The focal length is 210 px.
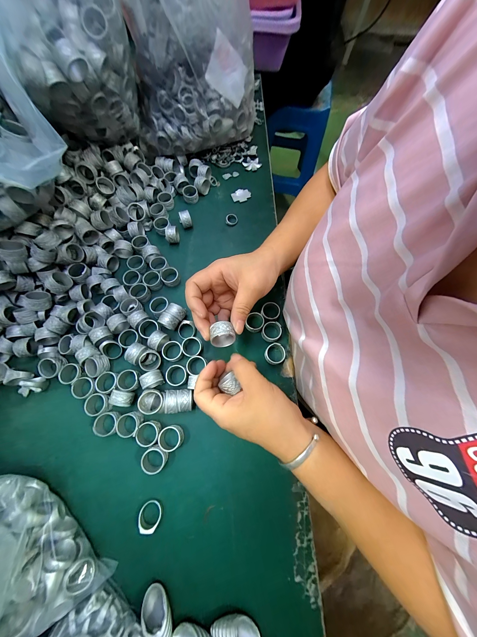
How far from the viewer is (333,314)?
0.668 feet

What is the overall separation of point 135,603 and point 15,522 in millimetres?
147

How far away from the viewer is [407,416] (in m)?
0.13

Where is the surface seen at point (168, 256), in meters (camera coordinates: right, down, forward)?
(-0.119, -0.106, 0.352)

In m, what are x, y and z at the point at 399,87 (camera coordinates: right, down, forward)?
(0.116, -0.167, 0.149)

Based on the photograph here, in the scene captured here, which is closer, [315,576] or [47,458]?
[315,576]

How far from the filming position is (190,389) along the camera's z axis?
26.3 centimetres

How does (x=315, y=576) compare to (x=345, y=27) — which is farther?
(x=345, y=27)

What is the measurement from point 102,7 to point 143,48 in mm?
75

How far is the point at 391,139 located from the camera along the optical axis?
0.15 m

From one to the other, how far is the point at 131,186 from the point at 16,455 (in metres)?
0.42

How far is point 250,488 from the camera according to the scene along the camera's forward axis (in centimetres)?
24.9

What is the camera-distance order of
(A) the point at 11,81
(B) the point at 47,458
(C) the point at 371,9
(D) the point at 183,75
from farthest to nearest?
(C) the point at 371,9 → (D) the point at 183,75 → (B) the point at 47,458 → (A) the point at 11,81

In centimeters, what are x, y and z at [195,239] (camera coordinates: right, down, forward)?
(-7.8, -14.1, 36.7)

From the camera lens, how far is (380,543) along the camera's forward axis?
6.47 inches

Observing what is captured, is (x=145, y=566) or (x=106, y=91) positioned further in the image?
(x=106, y=91)

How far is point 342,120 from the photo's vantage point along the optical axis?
4.505ft

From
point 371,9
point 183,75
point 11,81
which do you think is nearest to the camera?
point 11,81

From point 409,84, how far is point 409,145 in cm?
4.9

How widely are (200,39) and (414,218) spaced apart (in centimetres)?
37.1

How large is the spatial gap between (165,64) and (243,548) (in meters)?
0.63

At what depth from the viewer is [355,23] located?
1.19m

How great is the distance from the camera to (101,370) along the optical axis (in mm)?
276
